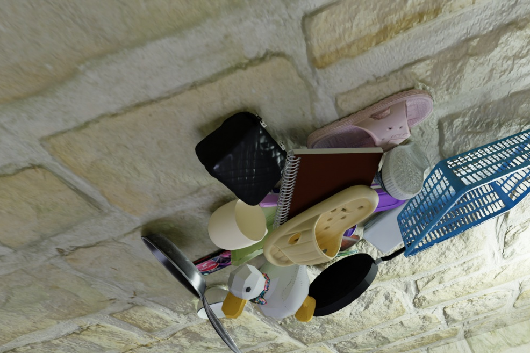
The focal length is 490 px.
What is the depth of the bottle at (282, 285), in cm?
133.0
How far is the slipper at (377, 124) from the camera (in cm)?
88.7
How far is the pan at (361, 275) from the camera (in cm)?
128.8
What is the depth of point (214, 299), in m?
1.357
